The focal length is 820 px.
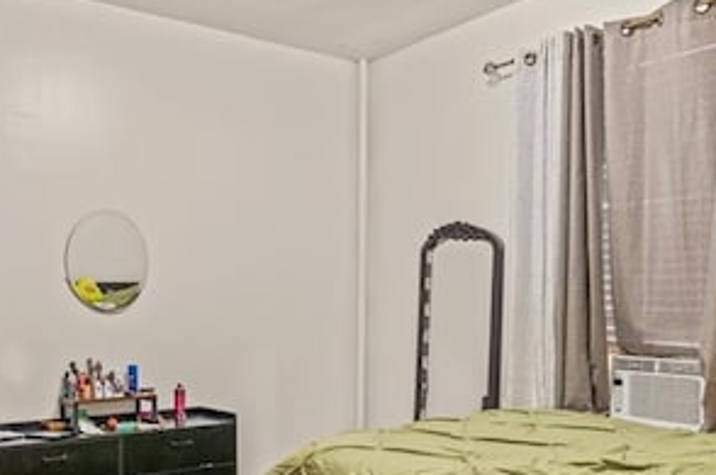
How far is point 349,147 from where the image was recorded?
16.1ft

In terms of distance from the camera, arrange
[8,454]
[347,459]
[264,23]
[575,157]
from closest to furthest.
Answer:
1. [347,459]
2. [8,454]
3. [575,157]
4. [264,23]

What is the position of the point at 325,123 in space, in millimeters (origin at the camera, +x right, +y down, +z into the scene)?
(-202, -643, 4810)

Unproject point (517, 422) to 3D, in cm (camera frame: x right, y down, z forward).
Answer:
(59, 69, 306)

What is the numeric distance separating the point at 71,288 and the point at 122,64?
1.12m

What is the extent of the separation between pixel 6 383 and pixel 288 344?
158cm

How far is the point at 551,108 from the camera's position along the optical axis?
376 centimetres

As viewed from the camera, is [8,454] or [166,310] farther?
[166,310]

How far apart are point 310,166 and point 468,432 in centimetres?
223

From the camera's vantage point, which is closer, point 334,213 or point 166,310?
point 166,310

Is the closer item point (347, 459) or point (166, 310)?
point (347, 459)

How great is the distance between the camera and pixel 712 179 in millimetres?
3207

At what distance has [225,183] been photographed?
431cm

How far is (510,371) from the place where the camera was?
3802mm

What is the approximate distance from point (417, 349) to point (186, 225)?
54.2 inches

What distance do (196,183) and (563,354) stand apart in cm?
197

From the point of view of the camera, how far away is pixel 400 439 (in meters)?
2.66

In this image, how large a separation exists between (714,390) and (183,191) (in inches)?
100

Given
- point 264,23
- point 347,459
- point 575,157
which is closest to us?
point 347,459

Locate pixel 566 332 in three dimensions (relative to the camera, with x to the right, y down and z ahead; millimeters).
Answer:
(875, 414, 3571)

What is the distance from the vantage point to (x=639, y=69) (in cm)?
346

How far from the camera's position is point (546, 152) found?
3.75 meters

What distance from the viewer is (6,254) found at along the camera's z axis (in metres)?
3.51
